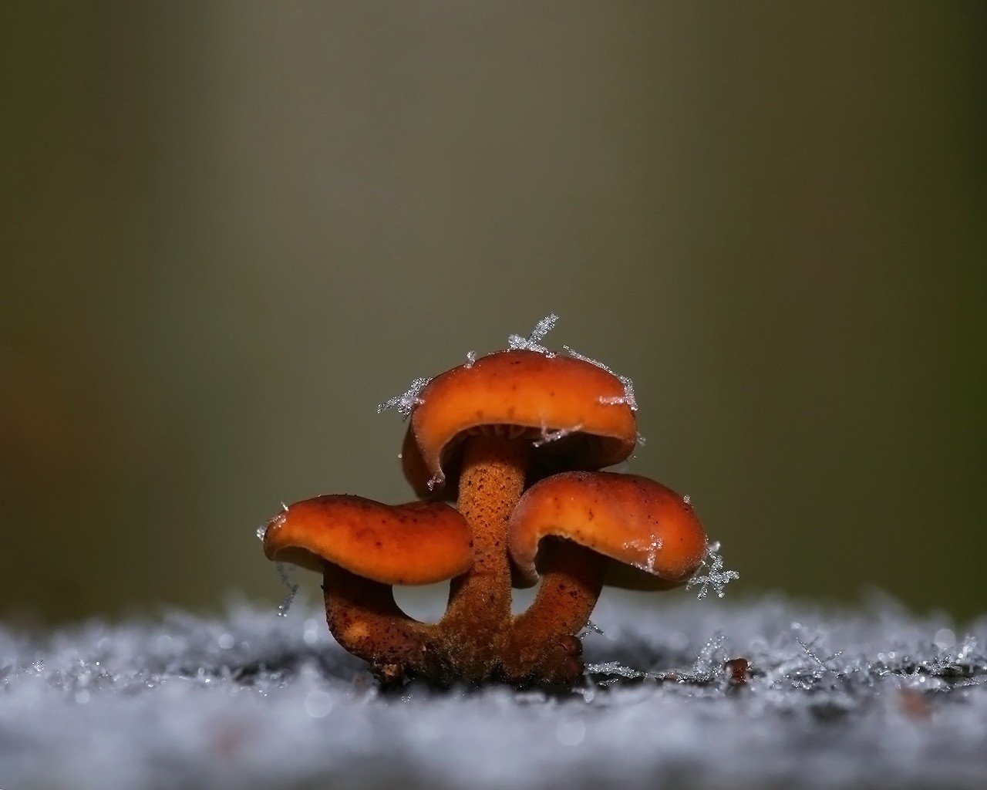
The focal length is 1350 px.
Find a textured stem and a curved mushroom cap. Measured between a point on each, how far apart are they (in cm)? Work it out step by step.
Textured stem: pixel (489, 548), depth: about 11.1 cm
Curved mushroom cap: pixel (518, 413), depth: about 10.1 cm
Difference in the image plane: about 1.2 cm
Depth difference = 11.1 - 10.1 = 1.0 cm
Total distance = sqrt(difference in the image plane^2 + depth difference^2) = sqrt(1.2^2 + 1.0^2) = 1.6 cm
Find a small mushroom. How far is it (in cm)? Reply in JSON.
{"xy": [496, 465], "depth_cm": 11.2}
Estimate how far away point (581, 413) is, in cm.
10.1
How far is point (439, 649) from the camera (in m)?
0.111
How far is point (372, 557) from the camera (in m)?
0.101
